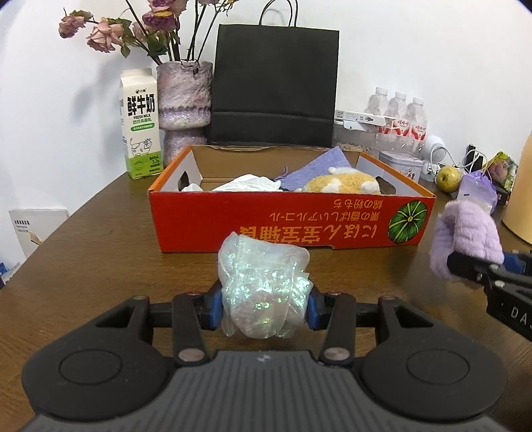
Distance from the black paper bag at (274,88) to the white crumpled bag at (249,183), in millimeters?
253mm
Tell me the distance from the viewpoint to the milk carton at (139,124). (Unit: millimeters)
421mm
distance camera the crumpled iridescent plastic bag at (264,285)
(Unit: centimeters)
12.3cm
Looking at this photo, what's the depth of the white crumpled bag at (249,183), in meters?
0.324m
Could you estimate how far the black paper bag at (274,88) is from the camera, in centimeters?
44.8cm
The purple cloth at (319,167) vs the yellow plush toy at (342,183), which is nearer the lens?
the yellow plush toy
